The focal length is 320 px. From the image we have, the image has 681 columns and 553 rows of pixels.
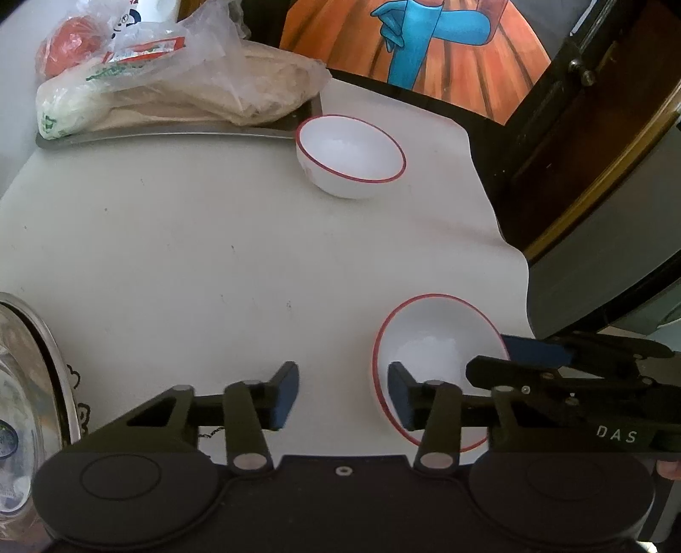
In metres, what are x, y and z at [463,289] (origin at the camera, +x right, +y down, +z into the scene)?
(0.094, -0.003, 0.237)

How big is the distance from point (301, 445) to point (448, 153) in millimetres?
339

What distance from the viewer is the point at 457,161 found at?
1.091ft

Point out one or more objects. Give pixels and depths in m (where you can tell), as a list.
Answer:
- white cloth (191, 238): 0.193 m
- metal tray (170, 132): 0.218 m
- steel plate (38, 370)

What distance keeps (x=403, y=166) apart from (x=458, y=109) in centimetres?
61.2

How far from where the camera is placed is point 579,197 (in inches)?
24.04

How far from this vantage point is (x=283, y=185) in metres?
0.24

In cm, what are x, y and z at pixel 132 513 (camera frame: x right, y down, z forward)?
(-3.7, 3.9, 3.6)

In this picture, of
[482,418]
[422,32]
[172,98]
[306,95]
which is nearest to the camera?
[482,418]

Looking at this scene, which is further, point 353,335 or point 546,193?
point 546,193

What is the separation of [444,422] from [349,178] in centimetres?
17.7

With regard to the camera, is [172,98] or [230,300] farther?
[172,98]

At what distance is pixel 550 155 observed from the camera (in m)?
0.69

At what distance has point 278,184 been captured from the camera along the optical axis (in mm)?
235

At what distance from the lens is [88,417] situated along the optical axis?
12.1 centimetres

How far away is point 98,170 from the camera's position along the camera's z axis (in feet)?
0.64

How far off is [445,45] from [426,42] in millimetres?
44

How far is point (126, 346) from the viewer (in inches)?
5.84
